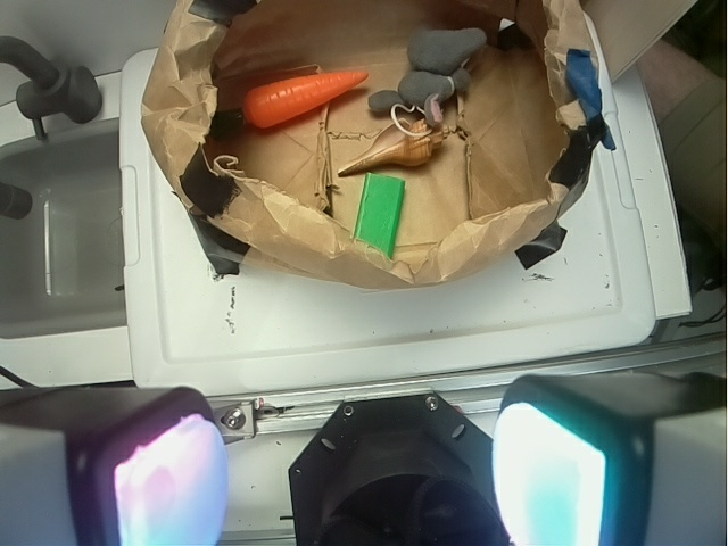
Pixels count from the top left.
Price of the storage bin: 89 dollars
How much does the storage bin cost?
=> The storage bin costs 89 dollars.
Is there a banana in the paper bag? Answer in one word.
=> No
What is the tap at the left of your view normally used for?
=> It is normally used to control the flow of water into a sink.
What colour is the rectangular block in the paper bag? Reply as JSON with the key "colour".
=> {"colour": "green"}
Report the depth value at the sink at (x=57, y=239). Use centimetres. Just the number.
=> 33.0
